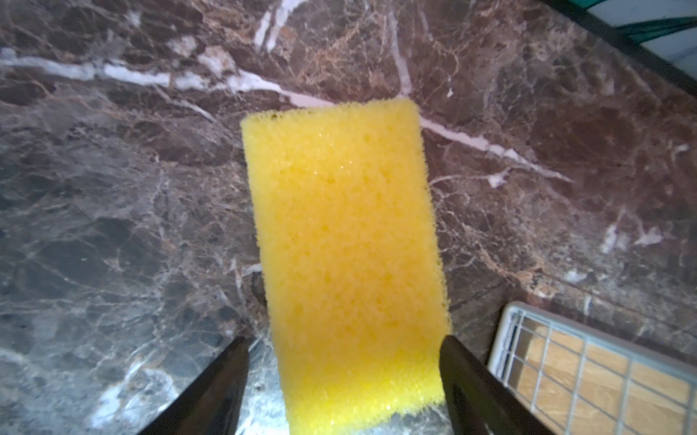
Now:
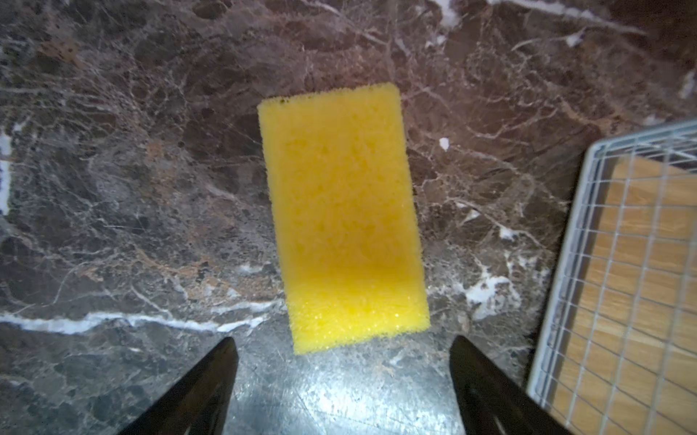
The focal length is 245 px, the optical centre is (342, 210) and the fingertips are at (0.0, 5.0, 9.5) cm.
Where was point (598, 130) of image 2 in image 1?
[518, 284]
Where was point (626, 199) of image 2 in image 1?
[541, 382]
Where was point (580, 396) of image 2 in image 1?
out of view
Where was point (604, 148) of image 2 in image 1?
[520, 314]
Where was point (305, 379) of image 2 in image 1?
out of view
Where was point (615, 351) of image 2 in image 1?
out of view
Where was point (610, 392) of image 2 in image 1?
out of view
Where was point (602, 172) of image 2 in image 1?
[517, 344]
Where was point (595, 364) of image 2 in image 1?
out of view
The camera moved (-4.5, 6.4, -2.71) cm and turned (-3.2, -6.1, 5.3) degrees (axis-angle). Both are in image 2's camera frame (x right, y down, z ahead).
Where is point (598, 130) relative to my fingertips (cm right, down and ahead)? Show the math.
In image 1: (518, 284)
Lens distortion: small
Without the rotation = (518, 284) rotated by (3.2, 6.1, -5.3) degrees = (564, 256)
Disparity in y = 256 - 130 = 126 px
Pixels from centre = 256 - 210 = 46 px
Depth = (focal length × move down - pixels from centre × move ahead) / disparity = (245 × 6.4 - 46 × (-2.71)) / 126 = (1568 - (-124.66)) / 126 = 1692.66 / 126 = 13.4 cm
Right of the camera ≈ 14.1 cm
Down from the camera ≈ -4.1 cm
From the fingertips = (right, down, depth) - fingertips = (14.1, -4.1, 13.4) - (0.0, 5.0, 9.5) = (14.1, -9.1, 3.9) cm
If I closed now, would that point be between the fingertips? no
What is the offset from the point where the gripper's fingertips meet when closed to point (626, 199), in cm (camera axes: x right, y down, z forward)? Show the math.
In image 1: (541, 382)
Lens distortion: small
Without the rotation = (541, 382) rotated by (3.2, 6.1, -5.3) degrees = (596, 357)
Disparity in y = 357 - 199 = 158 px
Pixels from centre = 357 - 210 = 147 px
Depth = (focal length × move down - pixels from centre × move ahead) / disparity = (245 × 6.4 - 147 × (-2.71)) / 158 = (1568 - (-398.37)) / 158 = 1966.37 / 158 = 12.4 cm
Right of the camera = (x - centre x) × depth / focal length = (626 - 342) × 12.4 / 245 = 14.4 cm
Down from the camera = (y - centre y) × depth / focal length = (199 - 210) × 12.4 / 245 = -0.6 cm
From the fingertips = (right, down, depth) - fingertips = (14.4, -0.6, 12.4) - (0.0, 5.0, 9.5) = (14.4, -5.6, 2.9) cm
If I closed now, would that point be between the fingertips? no
